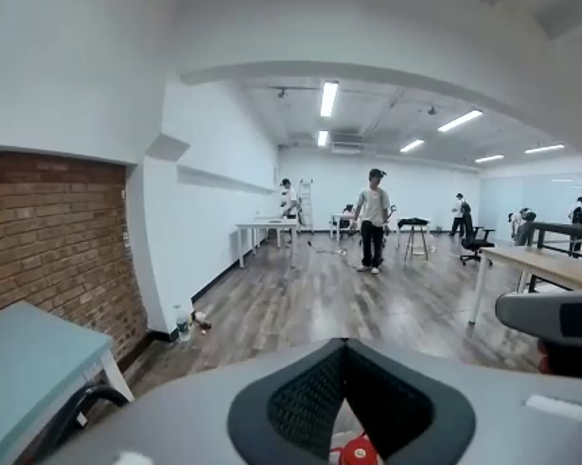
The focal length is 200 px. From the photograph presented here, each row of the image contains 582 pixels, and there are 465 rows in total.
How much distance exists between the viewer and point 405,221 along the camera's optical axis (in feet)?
11.259

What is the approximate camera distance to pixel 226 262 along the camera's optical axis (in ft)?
10.372

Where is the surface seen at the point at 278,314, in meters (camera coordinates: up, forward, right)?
(-0.796, 1.931, -0.144)

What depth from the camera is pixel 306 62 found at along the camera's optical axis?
47.20 inches

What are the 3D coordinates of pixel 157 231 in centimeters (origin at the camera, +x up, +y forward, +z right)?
(1.0, 148.9, -102.1)

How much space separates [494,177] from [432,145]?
2372 millimetres

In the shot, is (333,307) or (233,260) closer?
(333,307)

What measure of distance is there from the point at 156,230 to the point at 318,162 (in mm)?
5459

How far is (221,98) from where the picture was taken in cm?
246.5

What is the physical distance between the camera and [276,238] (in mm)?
5732

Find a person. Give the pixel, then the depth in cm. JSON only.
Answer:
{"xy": [375, 218], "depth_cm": 282.9}

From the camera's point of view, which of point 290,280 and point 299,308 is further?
point 290,280

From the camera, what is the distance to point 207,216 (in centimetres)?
261.1

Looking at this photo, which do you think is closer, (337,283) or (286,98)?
(337,283)

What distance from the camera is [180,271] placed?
5.744 feet

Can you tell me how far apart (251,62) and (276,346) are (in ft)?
6.800

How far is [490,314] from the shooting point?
133.5 centimetres

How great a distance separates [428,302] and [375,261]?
1.171m
